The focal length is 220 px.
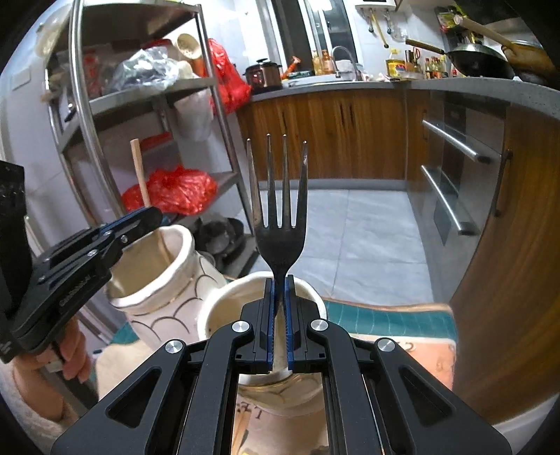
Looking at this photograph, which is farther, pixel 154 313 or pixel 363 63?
pixel 363 63

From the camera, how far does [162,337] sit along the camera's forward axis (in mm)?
117

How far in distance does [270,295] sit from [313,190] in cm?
160.0

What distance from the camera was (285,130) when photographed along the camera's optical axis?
1415mm

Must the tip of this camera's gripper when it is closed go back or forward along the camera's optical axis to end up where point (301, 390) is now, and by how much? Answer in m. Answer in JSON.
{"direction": "back", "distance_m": 0.025}

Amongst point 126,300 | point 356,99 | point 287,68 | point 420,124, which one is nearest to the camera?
point 126,300

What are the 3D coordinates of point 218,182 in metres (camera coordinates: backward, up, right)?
(-0.822, 0.193, -0.246)

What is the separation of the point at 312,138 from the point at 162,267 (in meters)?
1.45

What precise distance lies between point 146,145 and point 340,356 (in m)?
0.97

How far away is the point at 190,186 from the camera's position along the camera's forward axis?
67.2 centimetres

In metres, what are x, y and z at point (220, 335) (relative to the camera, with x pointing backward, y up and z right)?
(-0.072, -0.039, -0.023)

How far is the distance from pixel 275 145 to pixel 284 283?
1.55 metres

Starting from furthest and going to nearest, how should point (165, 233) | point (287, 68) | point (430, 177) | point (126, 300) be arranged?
1. point (287, 68)
2. point (430, 177)
3. point (165, 233)
4. point (126, 300)

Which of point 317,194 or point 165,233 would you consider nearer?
point 165,233

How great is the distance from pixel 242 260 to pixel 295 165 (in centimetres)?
90.8

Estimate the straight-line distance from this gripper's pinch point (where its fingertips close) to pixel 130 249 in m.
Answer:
0.12

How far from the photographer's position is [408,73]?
1062 millimetres

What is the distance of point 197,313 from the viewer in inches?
5.00

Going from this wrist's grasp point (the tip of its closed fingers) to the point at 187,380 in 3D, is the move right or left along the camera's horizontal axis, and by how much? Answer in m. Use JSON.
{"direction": "left", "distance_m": 0.033}

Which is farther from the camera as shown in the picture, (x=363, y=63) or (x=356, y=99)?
(x=363, y=63)

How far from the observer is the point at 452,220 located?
47.7 cm

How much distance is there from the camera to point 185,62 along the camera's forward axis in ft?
1.69

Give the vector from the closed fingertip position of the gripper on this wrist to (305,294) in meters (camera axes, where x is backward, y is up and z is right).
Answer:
(-0.004, -0.004, 0.015)

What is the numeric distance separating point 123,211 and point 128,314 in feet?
1.43

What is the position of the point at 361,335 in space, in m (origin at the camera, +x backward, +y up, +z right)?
(-0.200, -0.112, 0.087)

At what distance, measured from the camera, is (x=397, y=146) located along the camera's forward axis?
1.22 meters

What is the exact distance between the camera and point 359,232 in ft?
3.77
